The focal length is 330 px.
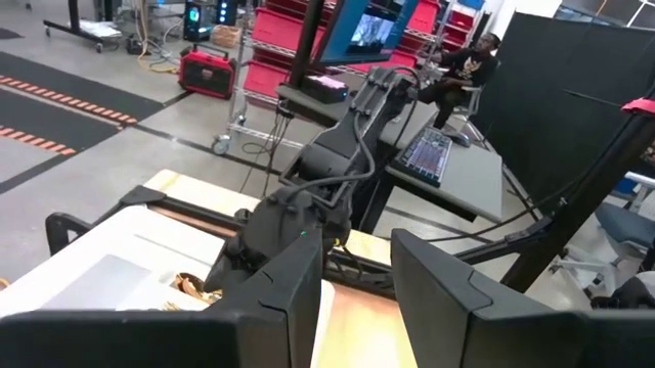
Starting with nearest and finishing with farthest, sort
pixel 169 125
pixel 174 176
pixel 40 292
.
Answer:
pixel 40 292 < pixel 174 176 < pixel 169 125

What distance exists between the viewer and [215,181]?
2.192 metres

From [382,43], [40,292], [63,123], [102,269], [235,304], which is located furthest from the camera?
[63,123]

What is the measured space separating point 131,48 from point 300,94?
3713 mm

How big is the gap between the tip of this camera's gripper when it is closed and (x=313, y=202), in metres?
0.259

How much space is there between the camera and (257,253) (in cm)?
36.1

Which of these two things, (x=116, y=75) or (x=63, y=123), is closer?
(x=63, y=123)

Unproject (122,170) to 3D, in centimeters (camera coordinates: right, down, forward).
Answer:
(-127.4, -10.6, 201.8)

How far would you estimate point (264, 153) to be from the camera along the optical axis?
2.643 meters

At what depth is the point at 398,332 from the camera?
0.575 m

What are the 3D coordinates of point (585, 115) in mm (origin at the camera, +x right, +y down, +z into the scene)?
(2303, -654, 2952)

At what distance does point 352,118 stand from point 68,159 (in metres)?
2.187

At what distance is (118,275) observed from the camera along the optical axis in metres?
0.509

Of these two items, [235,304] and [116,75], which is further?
[116,75]

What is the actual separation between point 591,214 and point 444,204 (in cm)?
45.9

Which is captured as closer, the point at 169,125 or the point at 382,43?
the point at 382,43

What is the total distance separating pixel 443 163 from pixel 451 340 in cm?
108.5

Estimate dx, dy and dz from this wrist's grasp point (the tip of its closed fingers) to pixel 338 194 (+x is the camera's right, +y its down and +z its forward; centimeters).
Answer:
(0.0, -1.1, 28.4)

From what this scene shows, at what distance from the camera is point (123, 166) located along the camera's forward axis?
2055mm

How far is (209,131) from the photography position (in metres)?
2.734

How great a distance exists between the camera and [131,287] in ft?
1.635

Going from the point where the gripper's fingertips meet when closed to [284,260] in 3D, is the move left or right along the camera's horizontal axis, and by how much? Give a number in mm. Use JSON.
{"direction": "left", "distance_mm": 21}

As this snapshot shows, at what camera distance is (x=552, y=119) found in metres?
3.398

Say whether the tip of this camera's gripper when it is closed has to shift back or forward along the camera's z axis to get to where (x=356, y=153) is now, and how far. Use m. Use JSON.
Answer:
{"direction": "forward", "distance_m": 0.309}

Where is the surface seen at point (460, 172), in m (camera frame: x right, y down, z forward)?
(0.433, -0.051, 1.104)

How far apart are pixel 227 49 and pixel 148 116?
252.0 centimetres

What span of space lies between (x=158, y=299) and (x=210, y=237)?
5.23 inches
